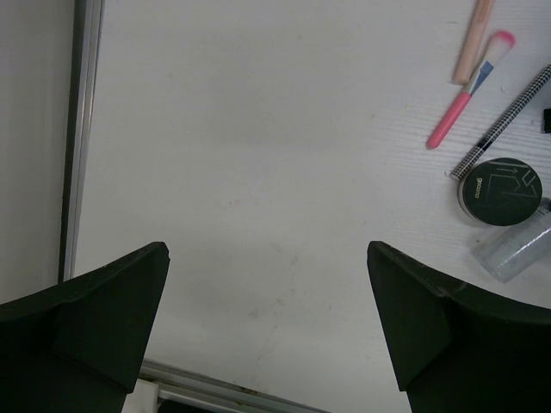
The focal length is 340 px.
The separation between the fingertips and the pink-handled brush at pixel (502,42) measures 0.326 m.
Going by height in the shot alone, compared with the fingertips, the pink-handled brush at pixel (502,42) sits higher.
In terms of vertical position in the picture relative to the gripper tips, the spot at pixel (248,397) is further down.
